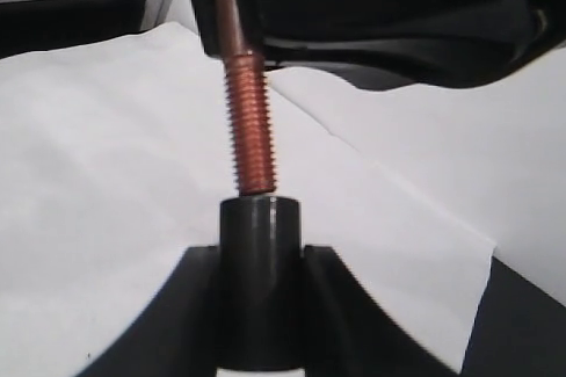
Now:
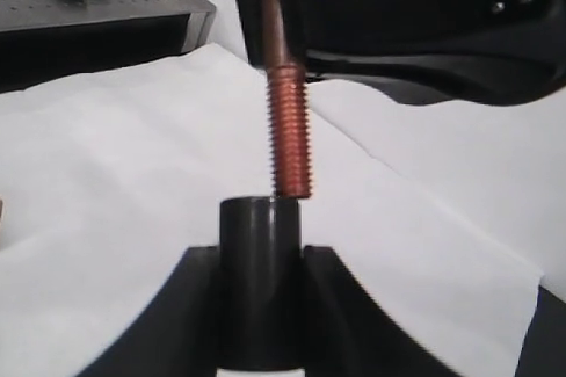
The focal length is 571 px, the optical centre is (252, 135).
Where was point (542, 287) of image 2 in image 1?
[494, 257]
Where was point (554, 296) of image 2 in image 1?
[505, 265]
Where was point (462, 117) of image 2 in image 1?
[419, 94]
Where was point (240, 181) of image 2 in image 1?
[203, 164]
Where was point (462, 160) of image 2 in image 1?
[419, 137]
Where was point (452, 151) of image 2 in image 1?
[410, 128]
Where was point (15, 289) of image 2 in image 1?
out of view
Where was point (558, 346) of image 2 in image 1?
[510, 313]
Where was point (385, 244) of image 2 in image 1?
[345, 219]
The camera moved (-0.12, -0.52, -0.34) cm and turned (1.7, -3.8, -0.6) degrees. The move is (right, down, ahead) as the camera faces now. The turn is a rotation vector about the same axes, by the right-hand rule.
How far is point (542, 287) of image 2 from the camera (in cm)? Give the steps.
Match in image 1: (494, 257)
Lens distortion: small
With the camera's turn undone = (494, 257) rotated by (-1.7, 3.8, 0.6) degrees = (540, 282)
Parallax in y = 282 − 287 = -5 px, too small to triangulate
Estimated depth ≈ 71.3 cm
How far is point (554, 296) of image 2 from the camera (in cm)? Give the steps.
Match in image 1: (505, 265)
Lens distortion: small
With the camera's turn undone = (505, 265) rotated by (-1.7, 3.8, 0.6) degrees = (552, 290)
Parallax in y = 290 − 296 = -6 px, too small to triangulate
Estimated depth ≈ 70.0 cm
